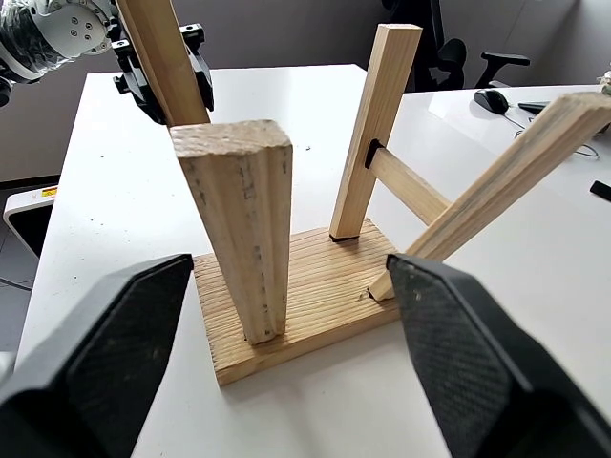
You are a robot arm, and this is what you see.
**What's the spatial distance between the surface at (x=291, y=324) and the surface at (x=214, y=441) in cm? Return JSON.**
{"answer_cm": 10.5}

**Who is nearer to the camera, the surface at (x=140, y=245) or the surface at (x=291, y=324)? Return JSON.**
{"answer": "surface at (x=291, y=324)"}

**Determine whether the surface at (x=488, y=123) is located at a distance greater than 29 cm from the camera. Return JSON.**
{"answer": true}

**Could you check which is nearer to the camera, the surface at (x=577, y=178) or the surface at (x=327, y=437)? Return JSON.**
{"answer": "surface at (x=327, y=437)"}

